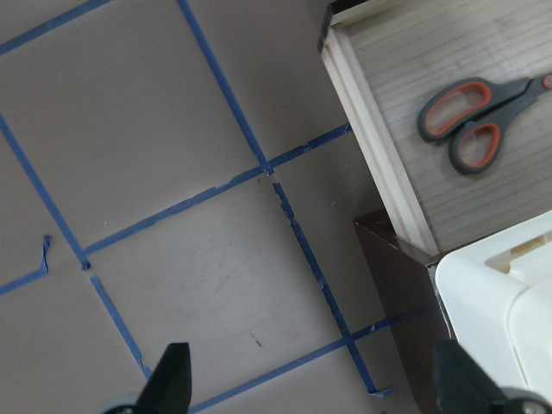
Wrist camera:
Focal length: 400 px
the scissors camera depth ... 34.1 cm
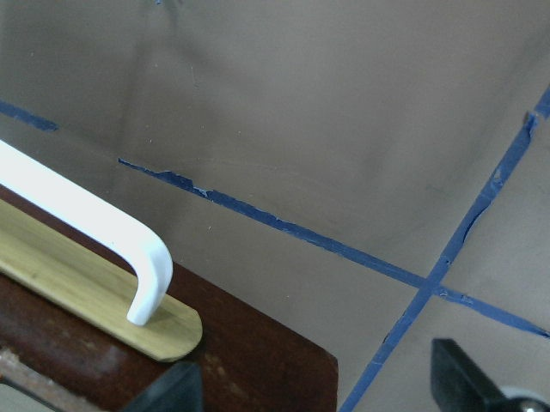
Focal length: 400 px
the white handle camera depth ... 13.8 cm
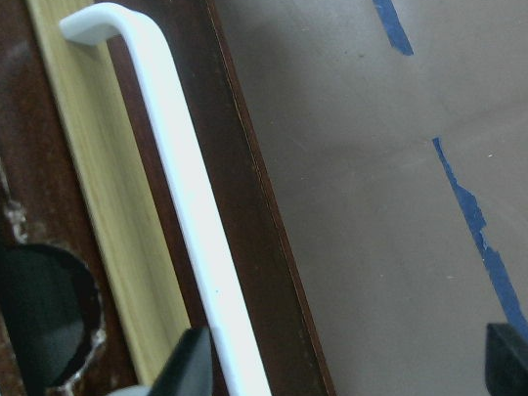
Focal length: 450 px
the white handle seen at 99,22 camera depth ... 14.8 cm
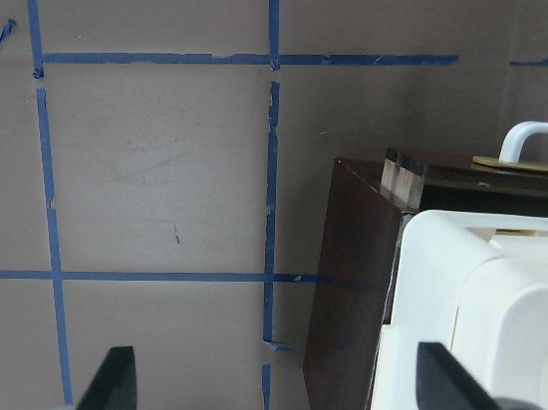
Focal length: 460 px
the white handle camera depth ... 35.9 cm
